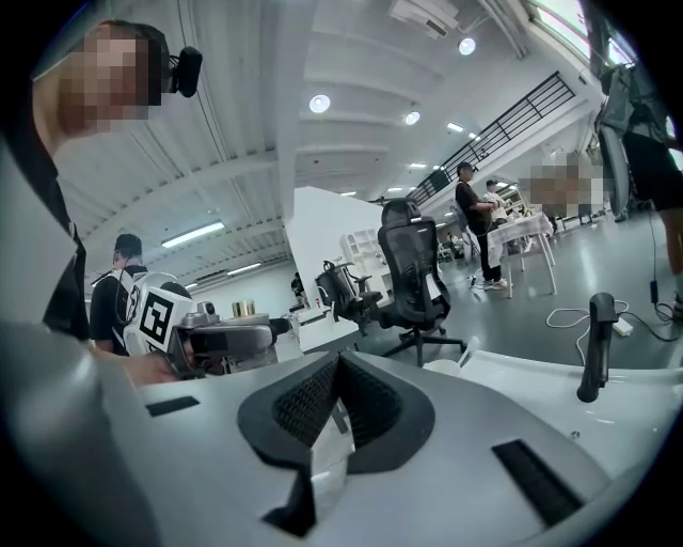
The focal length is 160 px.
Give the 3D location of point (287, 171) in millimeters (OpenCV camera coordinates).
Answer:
(-685, -1291, 1826)

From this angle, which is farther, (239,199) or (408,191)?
(408,191)

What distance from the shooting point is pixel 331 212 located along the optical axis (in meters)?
3.950

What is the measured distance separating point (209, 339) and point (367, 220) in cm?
452.8

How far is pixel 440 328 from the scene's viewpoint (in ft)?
4.324

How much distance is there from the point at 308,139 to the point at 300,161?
1.021 metres

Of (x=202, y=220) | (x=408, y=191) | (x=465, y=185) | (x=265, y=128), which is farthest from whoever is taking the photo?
(x=408, y=191)

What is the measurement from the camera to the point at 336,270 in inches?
105.32

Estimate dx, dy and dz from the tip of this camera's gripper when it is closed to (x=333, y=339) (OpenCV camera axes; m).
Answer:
(-0.039, 0.387, 0.887)

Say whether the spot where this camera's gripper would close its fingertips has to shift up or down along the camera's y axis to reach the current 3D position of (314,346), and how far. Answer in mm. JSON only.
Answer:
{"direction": "down", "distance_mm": 425}

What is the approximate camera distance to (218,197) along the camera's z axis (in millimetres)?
1972

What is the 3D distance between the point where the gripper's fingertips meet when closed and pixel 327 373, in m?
0.019

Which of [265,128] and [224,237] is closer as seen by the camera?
[265,128]

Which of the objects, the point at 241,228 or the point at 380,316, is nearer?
the point at 380,316

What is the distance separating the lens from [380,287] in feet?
11.801

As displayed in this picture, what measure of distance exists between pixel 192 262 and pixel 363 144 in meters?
7.153

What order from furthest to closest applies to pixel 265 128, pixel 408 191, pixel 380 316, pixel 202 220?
pixel 408 191 → pixel 202 220 → pixel 265 128 → pixel 380 316

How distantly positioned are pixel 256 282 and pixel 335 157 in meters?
5.706

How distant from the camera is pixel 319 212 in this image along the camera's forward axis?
12.516 ft

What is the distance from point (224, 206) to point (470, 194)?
11.788ft

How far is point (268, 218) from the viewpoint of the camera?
10.633 feet

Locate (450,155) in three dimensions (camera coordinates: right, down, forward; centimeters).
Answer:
(383.3, -402.9, 420.0)

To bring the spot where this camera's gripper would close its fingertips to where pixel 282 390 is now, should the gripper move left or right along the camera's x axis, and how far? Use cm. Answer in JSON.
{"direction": "left", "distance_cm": 2.0}

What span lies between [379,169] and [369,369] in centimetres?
858.2

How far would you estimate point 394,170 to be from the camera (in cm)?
633.3

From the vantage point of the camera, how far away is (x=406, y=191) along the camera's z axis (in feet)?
21.473

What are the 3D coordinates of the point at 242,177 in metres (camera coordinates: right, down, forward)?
(-1.372, -1.311, 1.861)
